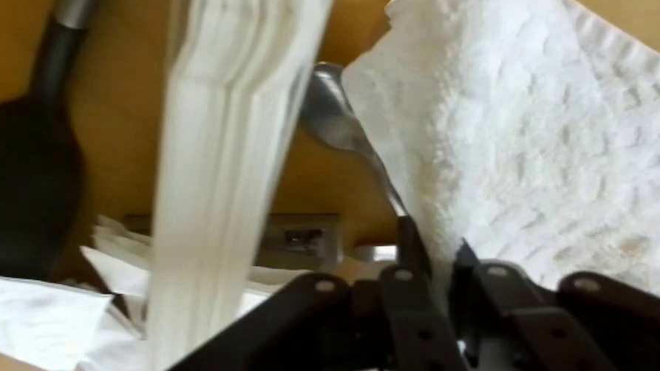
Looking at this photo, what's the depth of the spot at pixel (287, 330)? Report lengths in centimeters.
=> around 11 cm
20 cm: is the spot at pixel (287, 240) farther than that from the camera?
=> yes
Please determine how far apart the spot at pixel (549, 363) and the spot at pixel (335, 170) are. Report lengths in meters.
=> around 0.25 m
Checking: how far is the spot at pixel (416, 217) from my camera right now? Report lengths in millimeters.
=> around 155 mm
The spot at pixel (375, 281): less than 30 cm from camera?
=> yes
